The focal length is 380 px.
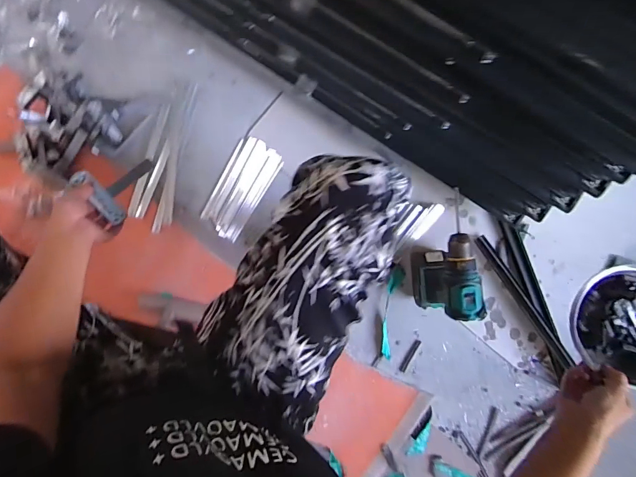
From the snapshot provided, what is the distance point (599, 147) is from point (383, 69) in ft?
1.117

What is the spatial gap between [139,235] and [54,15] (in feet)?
1.956

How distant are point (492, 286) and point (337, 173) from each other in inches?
25.41

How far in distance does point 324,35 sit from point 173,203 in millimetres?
499

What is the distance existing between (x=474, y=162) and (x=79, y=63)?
0.947 metres

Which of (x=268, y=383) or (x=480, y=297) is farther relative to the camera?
(x=480, y=297)

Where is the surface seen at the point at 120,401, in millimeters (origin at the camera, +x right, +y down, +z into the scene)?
(-234, 194, 441)

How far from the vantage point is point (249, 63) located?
90.4 cm

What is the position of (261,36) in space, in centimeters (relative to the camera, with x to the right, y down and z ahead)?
(-11.8, -42.0, 78.9)

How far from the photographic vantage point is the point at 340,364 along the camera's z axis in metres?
0.861

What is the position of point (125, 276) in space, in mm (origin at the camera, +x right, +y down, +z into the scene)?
(-456, 91, 879)

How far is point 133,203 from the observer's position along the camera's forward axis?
34.84 inches

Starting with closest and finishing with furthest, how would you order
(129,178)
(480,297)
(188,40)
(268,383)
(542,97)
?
(268,383) < (542,97) < (480,297) < (129,178) < (188,40)

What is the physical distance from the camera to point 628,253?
904mm

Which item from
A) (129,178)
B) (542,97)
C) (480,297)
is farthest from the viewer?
(129,178)

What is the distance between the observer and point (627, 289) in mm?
596

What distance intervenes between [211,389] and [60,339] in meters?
0.175

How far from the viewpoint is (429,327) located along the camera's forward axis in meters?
0.885

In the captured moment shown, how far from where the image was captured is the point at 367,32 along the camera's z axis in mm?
619

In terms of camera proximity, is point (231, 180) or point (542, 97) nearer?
point (542, 97)

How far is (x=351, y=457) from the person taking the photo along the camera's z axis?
2.788ft

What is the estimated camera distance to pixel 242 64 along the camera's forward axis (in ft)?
2.962

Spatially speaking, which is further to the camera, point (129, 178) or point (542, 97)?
point (129, 178)
